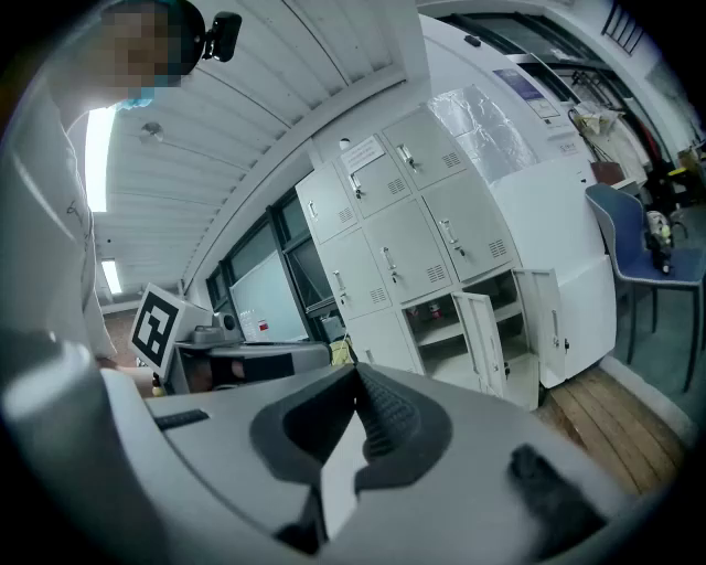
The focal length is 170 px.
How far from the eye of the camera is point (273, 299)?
7.089 ft

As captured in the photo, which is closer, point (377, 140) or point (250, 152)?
point (377, 140)

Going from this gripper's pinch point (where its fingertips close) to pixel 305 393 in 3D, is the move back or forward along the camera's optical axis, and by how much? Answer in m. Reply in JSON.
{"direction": "back", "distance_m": 0.041}

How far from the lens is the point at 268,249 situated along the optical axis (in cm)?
219.8

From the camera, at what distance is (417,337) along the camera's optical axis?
0.88m

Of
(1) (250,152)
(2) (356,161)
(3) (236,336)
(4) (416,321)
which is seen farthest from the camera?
(1) (250,152)

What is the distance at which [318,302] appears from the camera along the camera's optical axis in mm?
1824

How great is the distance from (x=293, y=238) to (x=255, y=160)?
1105 millimetres

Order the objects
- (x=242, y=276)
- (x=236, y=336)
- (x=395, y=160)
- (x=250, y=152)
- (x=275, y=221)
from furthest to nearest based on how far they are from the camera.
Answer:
1. (x=242, y=276)
2. (x=275, y=221)
3. (x=250, y=152)
4. (x=395, y=160)
5. (x=236, y=336)

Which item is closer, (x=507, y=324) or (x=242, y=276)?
(x=507, y=324)

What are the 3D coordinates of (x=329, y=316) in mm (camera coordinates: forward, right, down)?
(1803, -297, 388)

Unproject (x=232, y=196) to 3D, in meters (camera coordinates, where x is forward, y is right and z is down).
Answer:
(1.828, -1.695, -1.152)

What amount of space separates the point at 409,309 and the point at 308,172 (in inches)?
75.18

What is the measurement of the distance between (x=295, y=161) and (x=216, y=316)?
2.01 m

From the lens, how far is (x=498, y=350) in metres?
0.42

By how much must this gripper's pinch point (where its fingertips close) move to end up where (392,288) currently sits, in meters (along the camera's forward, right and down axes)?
(0.670, 0.177, -0.017)

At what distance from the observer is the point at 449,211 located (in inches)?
25.14

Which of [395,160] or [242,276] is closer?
[395,160]

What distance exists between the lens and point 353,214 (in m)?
0.82

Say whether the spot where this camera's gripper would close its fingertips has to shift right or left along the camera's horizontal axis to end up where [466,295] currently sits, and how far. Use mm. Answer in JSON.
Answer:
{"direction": "right", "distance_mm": 413}

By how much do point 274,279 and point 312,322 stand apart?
822 mm

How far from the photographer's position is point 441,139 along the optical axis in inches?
24.09

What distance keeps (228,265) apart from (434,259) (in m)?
3.40

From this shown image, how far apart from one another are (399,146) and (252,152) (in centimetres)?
178.3

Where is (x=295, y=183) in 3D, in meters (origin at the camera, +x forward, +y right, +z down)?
(1.855, -0.768, -1.226)

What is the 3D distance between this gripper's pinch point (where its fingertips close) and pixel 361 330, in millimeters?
784

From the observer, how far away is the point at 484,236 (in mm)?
593
